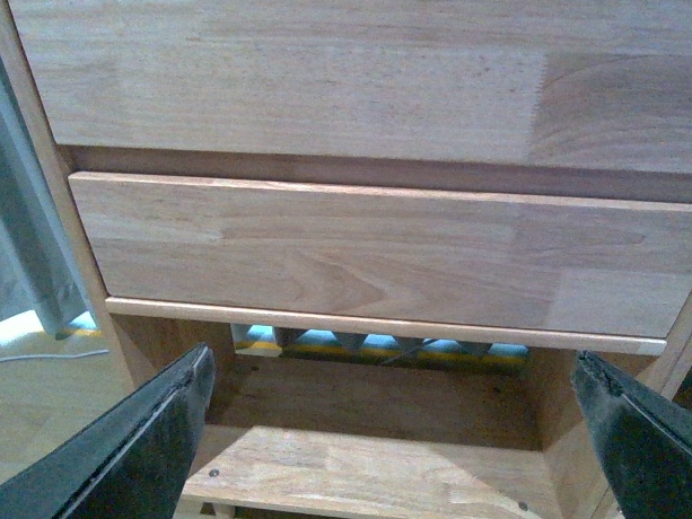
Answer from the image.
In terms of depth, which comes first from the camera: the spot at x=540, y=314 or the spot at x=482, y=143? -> The spot at x=482, y=143.
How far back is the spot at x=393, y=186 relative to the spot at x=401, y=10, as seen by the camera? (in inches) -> 3.0 in.
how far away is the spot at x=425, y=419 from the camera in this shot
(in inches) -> 30.2 in.
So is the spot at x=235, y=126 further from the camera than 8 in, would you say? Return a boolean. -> True
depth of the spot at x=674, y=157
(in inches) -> 12.8 in.
